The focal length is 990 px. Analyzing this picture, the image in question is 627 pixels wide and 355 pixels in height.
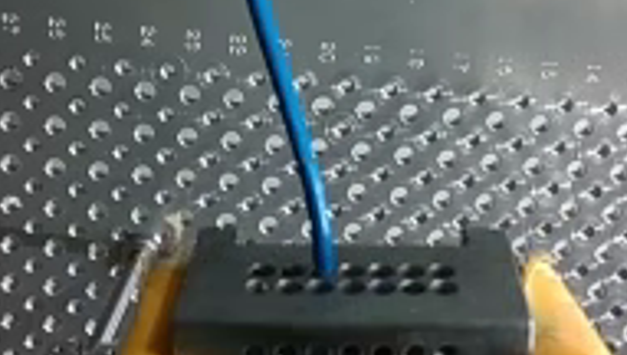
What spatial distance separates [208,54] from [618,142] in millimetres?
191

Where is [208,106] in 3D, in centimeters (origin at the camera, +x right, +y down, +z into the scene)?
(-4.8, -3.2, 44.7)

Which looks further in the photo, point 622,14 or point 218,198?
point 218,198

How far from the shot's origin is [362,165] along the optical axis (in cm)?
45.5

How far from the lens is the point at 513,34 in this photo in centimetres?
43.4

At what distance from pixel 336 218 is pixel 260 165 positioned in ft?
0.143

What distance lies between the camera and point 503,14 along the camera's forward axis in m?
0.432

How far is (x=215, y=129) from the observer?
0.451 m

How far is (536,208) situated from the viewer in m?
0.462

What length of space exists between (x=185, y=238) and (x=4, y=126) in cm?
9.6

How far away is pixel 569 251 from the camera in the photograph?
0.470 m

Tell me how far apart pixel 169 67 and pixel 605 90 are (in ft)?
0.645

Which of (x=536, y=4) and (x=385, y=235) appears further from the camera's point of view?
(x=385, y=235)

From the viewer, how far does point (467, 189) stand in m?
0.458

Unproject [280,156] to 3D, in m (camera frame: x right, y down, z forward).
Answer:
(-0.015, -0.010, 0.454)

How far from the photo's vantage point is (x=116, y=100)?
44.7 cm

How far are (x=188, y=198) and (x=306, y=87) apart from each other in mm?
77

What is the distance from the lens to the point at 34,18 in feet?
1.428

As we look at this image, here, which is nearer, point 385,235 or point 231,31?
point 231,31

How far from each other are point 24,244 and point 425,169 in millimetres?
192

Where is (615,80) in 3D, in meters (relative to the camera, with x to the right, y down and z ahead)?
(0.136, -0.043, 0.440)
